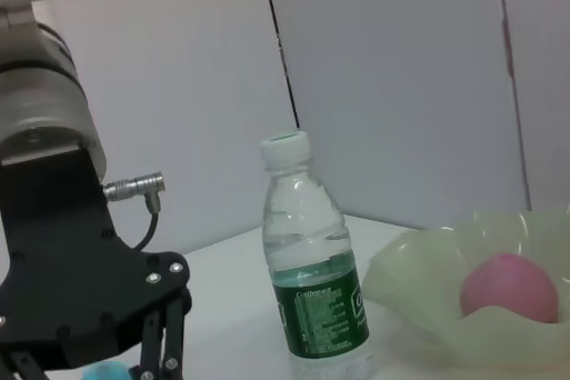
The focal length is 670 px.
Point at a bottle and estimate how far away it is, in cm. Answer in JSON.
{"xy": [306, 233], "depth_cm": 44.1}
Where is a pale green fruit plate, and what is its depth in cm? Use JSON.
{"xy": [413, 278], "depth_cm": 54.6}
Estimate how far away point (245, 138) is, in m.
0.921
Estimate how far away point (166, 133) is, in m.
0.872
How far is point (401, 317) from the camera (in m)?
0.456
